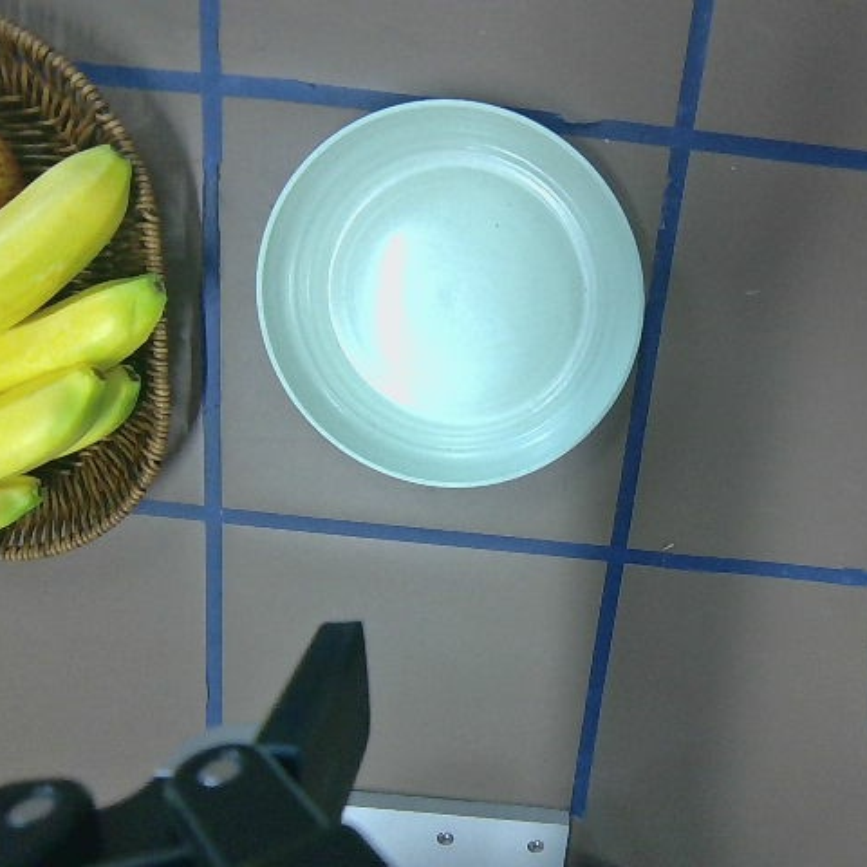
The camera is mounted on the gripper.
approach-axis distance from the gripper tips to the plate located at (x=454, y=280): 30.3 cm
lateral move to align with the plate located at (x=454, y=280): Left by 7.3 cm
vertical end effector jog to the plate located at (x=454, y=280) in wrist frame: Up by 5.7 cm
